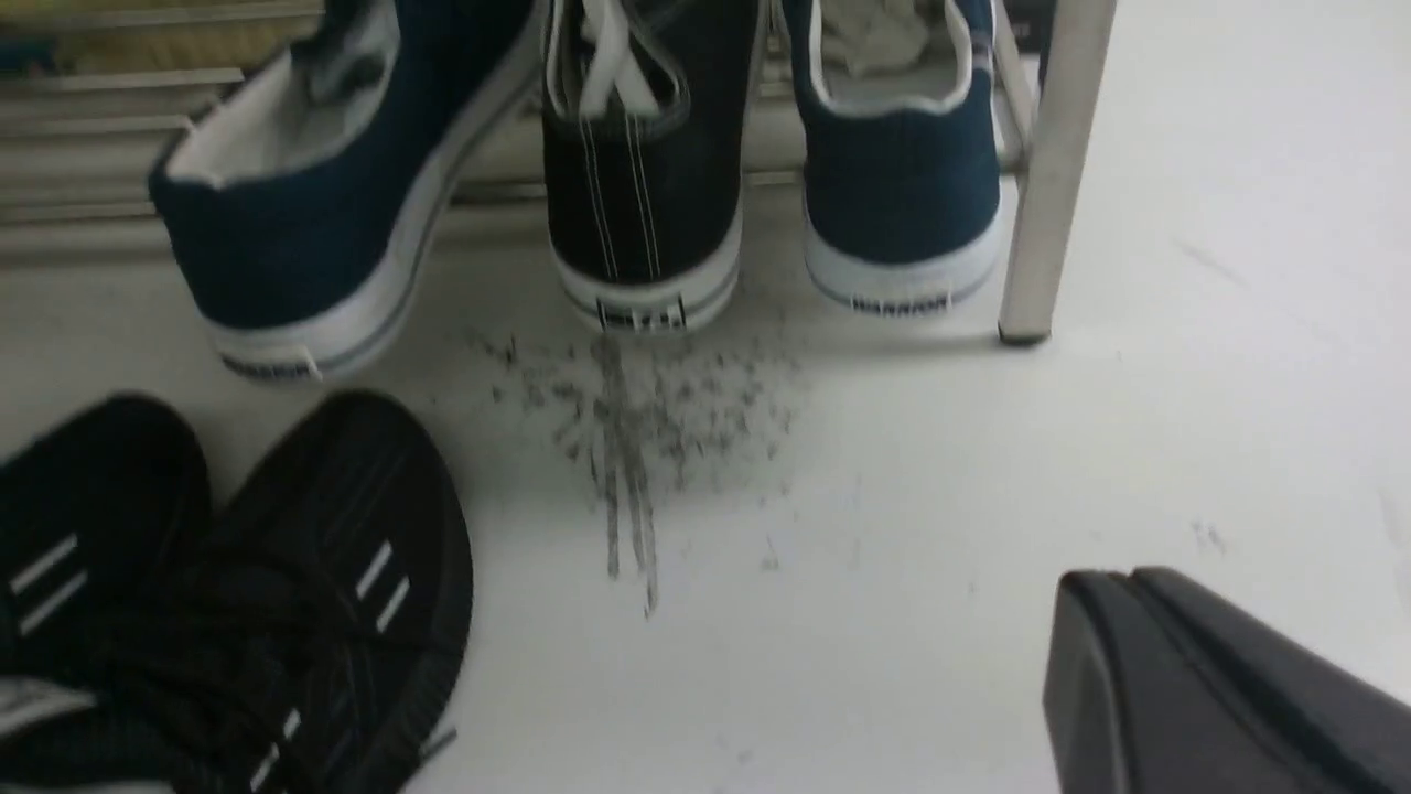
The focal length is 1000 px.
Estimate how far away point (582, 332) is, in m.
0.480
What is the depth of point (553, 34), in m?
0.379
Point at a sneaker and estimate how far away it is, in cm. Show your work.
Pixel: (654, 58)
Opposite edges: (545, 157), (739, 169)
Apparent size = √((739 - 545)² + (169 - 157)²) = 194 px
Actual size ≈ 7.1 cm
Distance from the camera = focal length × actual size / apparent size = 1000 × 7.1 / 194 = 36.6 cm
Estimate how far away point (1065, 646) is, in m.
0.101
